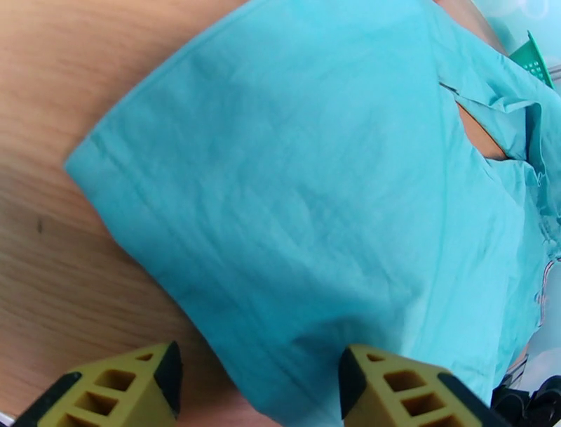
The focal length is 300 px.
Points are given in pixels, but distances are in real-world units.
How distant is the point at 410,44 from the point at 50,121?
0.22 metres

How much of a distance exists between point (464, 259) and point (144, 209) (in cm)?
20.0

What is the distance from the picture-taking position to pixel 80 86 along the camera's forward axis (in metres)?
0.09

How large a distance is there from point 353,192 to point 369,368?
0.256ft

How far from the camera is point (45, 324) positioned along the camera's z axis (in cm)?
7.4

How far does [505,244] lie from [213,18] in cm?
28.3

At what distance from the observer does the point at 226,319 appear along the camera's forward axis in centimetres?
9.9

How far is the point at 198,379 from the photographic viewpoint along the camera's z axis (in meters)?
0.10

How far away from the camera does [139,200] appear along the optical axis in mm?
90

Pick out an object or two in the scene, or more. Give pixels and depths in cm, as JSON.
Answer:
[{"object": "trousers", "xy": [309, 211], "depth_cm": 11.6}]

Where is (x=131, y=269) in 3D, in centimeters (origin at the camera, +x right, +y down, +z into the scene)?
(-4.4, 1.8, 9.0)

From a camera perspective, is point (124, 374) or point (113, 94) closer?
point (124, 374)

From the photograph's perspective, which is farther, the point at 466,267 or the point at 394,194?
the point at 466,267

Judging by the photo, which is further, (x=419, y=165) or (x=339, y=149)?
(x=419, y=165)

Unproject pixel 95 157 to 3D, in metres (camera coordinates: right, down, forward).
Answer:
(-0.056, -0.019, 0.086)

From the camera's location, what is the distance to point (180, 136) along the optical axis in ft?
0.32

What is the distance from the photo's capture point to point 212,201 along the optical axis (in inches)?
3.88

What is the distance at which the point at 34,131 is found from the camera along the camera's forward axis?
0.08 metres
